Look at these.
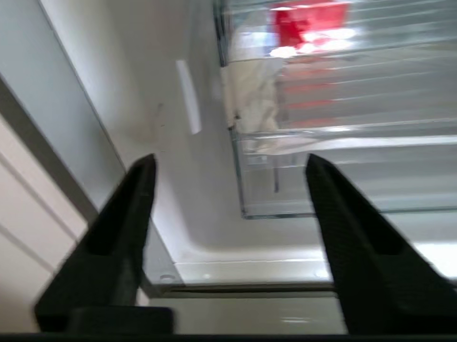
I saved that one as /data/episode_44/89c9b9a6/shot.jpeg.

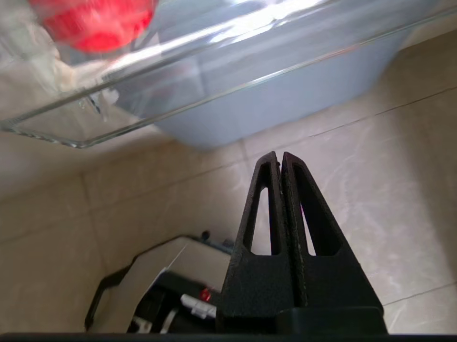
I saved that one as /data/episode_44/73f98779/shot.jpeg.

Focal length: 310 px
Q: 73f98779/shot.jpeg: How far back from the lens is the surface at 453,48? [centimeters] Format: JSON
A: {"value_cm": 100}
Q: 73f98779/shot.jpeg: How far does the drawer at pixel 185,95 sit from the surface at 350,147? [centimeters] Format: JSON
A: {"value_cm": 68}
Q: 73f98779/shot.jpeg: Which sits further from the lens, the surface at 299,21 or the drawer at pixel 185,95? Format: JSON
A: {"value": "drawer at pixel 185,95"}
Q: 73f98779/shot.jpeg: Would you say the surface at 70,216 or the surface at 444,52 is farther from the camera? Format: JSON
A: {"value": "surface at 70,216"}
